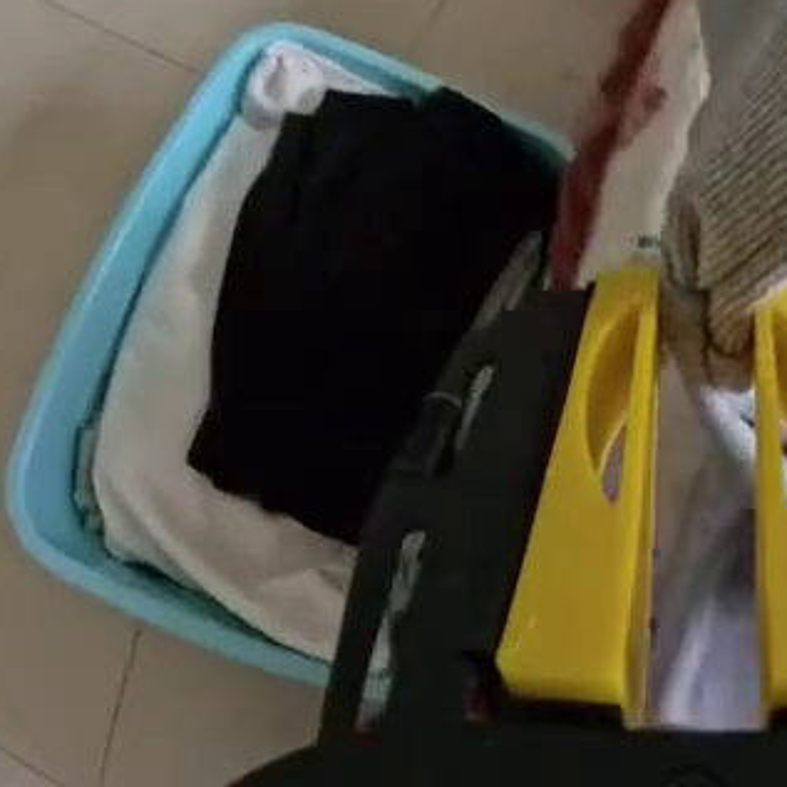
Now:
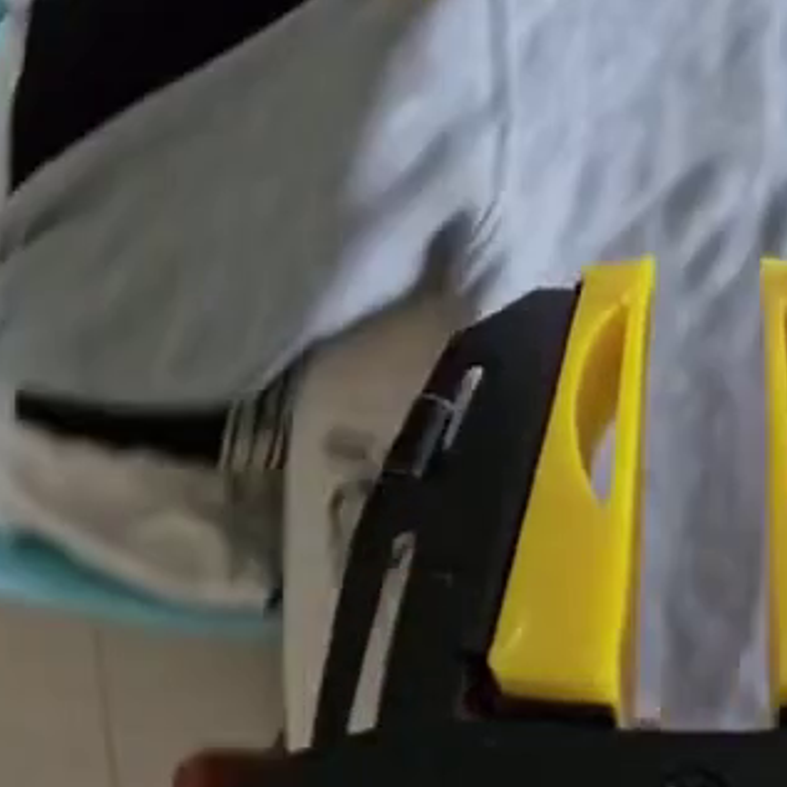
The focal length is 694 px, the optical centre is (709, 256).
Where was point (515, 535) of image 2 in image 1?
on the gripper
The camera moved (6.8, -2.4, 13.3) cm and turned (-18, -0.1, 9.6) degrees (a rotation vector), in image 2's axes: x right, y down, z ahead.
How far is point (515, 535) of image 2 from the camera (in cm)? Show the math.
Match in image 1: it moves with the camera, so can't triangulate
Estimated depth: about 7.3 cm
